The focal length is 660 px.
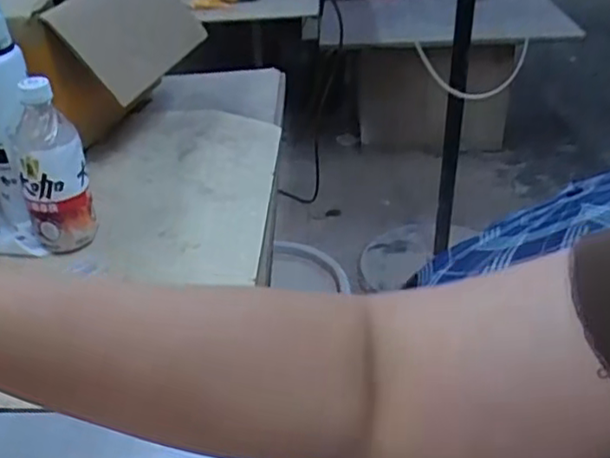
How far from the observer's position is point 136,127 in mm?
967

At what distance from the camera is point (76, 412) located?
25.8 cm

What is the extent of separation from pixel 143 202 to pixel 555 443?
615 millimetres

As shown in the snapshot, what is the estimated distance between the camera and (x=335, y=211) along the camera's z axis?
204.4 centimetres

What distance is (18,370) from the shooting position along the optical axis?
235 mm

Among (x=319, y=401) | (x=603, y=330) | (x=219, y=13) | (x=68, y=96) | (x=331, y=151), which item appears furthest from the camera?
(x=331, y=151)

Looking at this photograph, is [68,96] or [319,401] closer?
[319,401]

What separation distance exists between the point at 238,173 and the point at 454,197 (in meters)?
1.41

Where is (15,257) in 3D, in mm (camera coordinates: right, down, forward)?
(-318, 31, 705)

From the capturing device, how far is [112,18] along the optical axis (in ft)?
2.64

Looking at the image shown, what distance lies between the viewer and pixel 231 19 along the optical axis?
1669 millimetres

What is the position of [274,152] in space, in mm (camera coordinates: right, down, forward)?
(-41, -102, 869)

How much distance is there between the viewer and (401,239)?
74.01 inches

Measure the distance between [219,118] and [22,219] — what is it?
0.36 m

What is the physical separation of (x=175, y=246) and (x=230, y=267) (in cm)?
8.0

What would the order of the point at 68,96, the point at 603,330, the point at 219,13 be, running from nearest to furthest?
the point at 603,330 → the point at 68,96 → the point at 219,13

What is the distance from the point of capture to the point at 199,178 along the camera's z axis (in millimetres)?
832

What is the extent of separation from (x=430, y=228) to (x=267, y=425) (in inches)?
65.56

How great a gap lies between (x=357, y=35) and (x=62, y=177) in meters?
1.55

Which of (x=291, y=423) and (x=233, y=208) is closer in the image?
(x=291, y=423)

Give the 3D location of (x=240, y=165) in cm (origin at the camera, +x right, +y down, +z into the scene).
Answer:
(-8.4, -8.3, 85.4)

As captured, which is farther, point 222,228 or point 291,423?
point 222,228

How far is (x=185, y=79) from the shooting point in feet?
3.78
